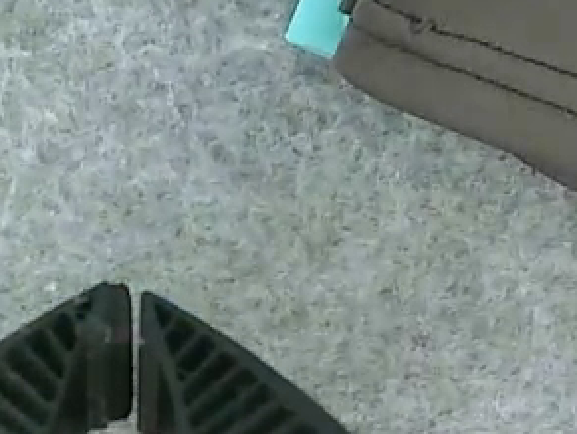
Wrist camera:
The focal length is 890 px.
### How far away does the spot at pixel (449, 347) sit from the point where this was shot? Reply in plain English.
Along the camera's viewing axis, the spot at pixel (449, 347) is 255 millimetres out.

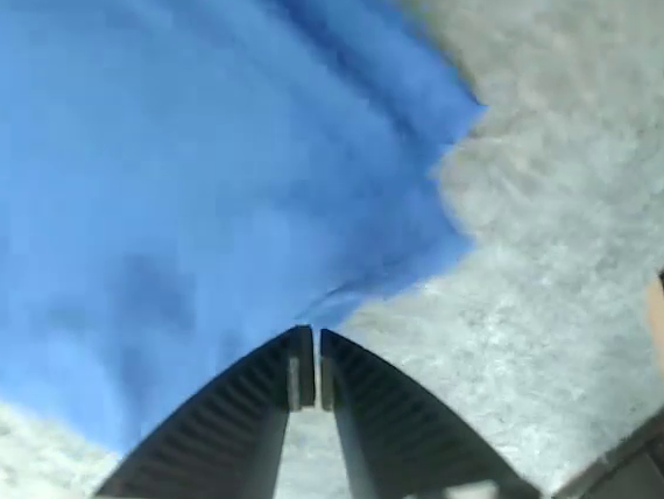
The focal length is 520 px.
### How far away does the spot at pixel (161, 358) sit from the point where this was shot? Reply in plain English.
Along the camera's viewing axis, the spot at pixel (161, 358) is 192 millimetres out.

